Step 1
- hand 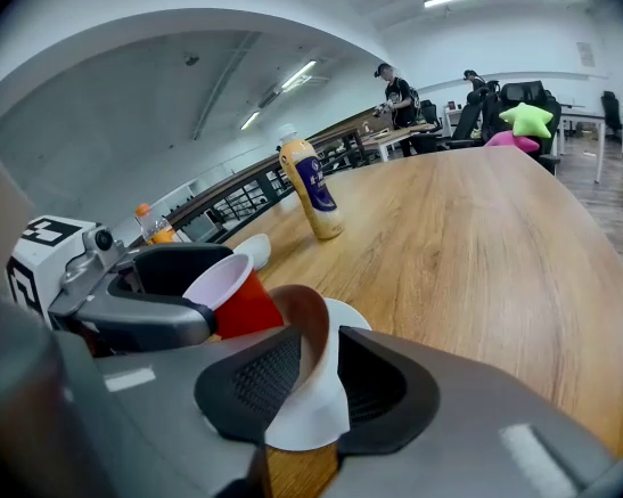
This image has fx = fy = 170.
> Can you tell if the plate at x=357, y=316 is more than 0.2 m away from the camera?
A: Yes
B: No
B
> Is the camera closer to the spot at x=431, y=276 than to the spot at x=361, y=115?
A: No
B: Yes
B
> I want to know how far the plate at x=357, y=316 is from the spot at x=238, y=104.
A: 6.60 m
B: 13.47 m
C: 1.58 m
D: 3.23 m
A
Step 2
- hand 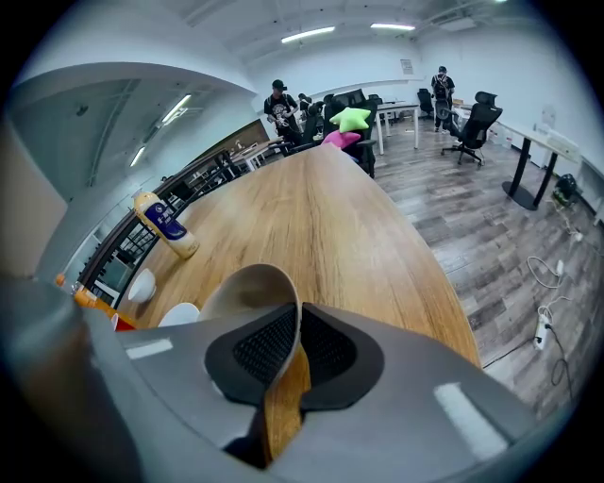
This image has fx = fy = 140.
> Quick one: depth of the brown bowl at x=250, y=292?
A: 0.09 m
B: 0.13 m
B
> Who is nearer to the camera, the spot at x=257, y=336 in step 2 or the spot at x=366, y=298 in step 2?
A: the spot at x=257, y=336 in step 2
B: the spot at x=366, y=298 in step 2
A
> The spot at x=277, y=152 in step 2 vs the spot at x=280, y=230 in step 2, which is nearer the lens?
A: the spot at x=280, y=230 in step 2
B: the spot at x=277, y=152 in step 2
A
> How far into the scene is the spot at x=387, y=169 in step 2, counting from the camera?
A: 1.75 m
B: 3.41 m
A
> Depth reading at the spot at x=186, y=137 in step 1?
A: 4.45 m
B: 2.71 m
A
